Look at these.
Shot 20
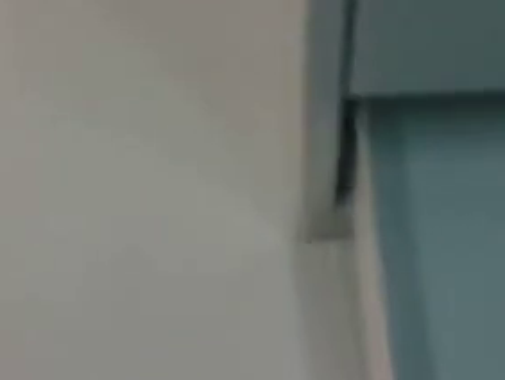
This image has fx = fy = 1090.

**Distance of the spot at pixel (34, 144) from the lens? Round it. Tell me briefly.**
Roughly 22 inches from the viewpoint.

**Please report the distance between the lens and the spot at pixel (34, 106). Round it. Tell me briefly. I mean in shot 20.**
22 inches from the camera.

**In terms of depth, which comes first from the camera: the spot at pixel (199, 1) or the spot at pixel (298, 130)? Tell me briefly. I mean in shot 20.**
The spot at pixel (298, 130).

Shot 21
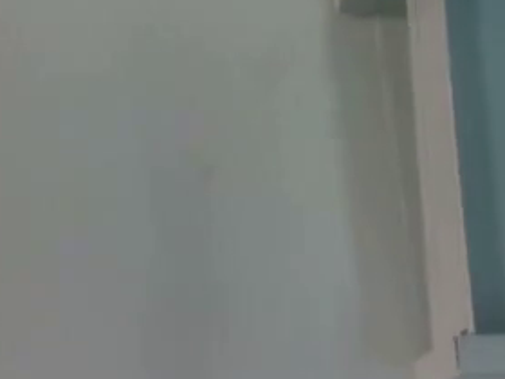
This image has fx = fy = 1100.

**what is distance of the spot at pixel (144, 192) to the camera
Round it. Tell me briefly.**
Roughly 16 inches.

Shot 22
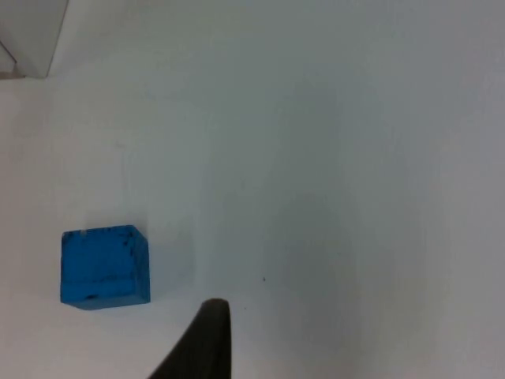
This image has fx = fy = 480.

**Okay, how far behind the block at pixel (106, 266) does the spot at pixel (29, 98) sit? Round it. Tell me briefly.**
By about 4 inches.

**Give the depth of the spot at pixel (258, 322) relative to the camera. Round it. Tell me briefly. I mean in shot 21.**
15 inches, roughly.

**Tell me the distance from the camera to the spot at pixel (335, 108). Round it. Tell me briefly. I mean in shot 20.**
Looks like 17 inches.

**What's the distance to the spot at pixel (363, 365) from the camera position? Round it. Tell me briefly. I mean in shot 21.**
Close to 15 inches.

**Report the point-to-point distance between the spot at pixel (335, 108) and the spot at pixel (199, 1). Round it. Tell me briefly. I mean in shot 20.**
8 inches

